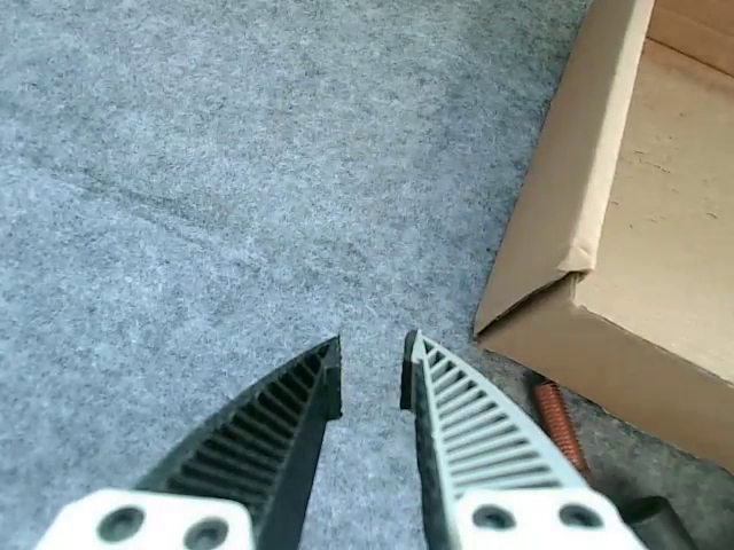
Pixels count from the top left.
**Question:** What's the camera depth reading for the sleeve seen at <655, 521>? I need it in cm.
**Answer:** 14.9 centimeters

**Question:** Give the depth of the spot at <129, 380> relative to the camera. I need it in cm.
**Answer:** 14.8 centimeters

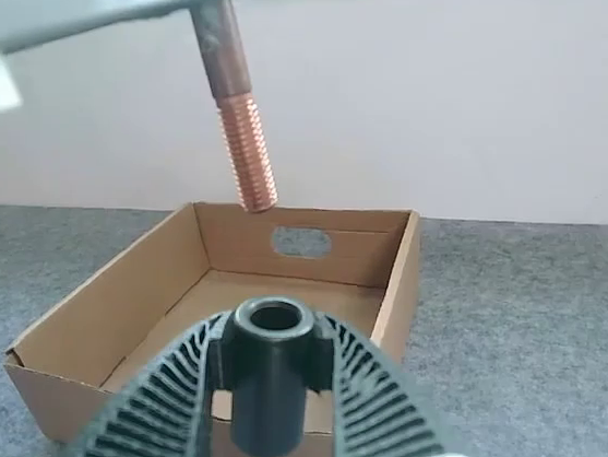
**Question:** What's the camera depth reading for the box seen at <300, 288>? I need it in cm.
**Answer:** 38.0 centimeters

**Question:** Give the depth of the black sleeve seen at <269, 377> relative to the camera. I need it in cm.
**Answer:** 11.0 centimeters

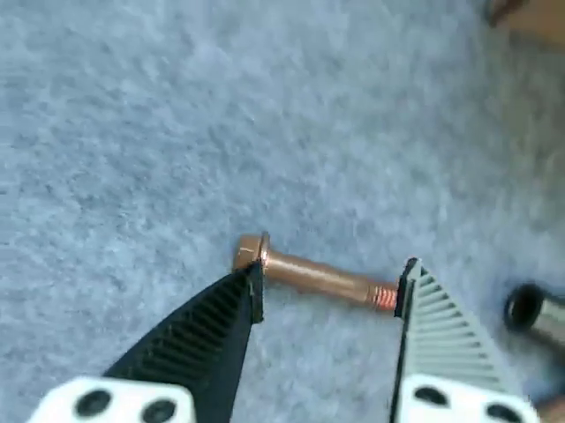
**Question:** What's the camera depth reading for the short bolt seen at <309, 275>? I need it in cm.
**Answer:** 12.4 centimeters

**Question:** Give the depth of the spot at <475, 344> relative to the camera. I need it in cm.
**Answer:** 8.8 centimeters

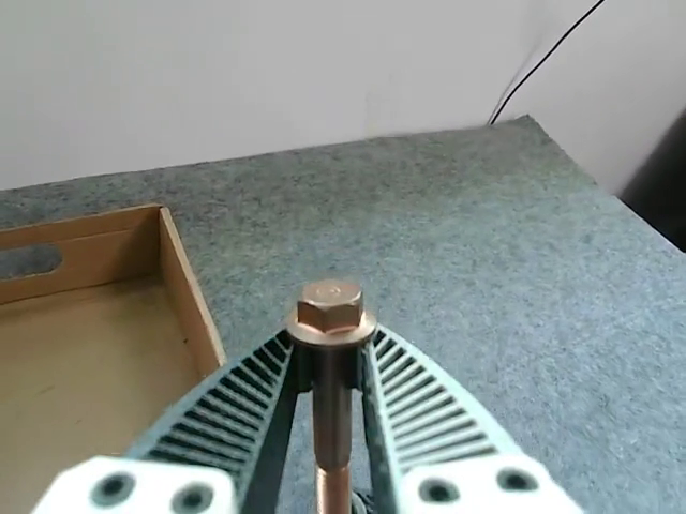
**Question:** What's the camera depth reading for the spot at <479, 468>? I need it in cm.
**Answer:** 7.2 centimeters

**Question:** Give the depth of the copper bolt seen at <329, 310> relative to the camera. I need it in cm.
**Answer:** 10.8 centimeters

